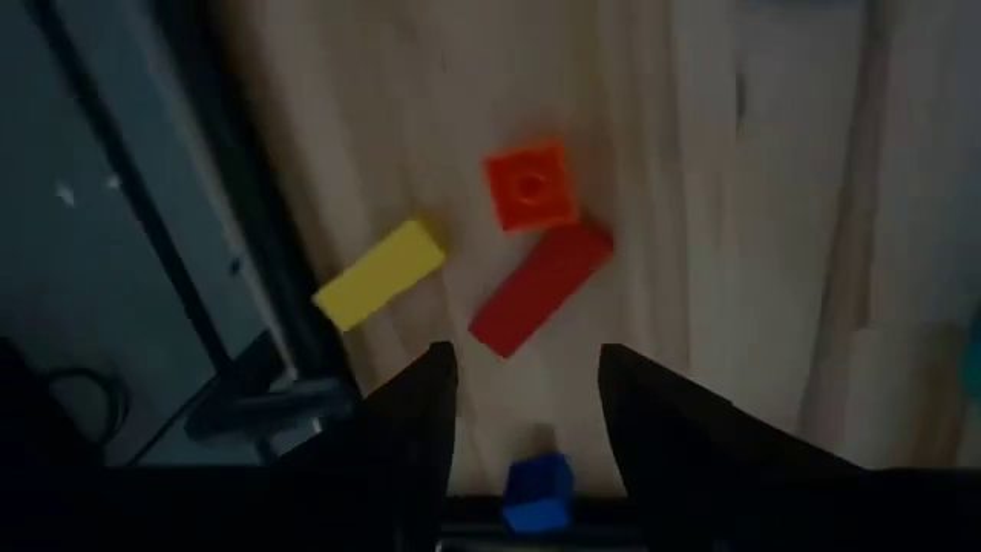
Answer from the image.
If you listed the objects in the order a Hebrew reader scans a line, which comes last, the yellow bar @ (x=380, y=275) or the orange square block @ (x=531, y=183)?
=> The yellow bar.
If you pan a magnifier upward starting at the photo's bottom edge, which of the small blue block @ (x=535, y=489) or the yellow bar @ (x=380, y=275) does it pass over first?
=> The small blue block.
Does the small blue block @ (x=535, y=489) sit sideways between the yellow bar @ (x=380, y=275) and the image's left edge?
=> No.
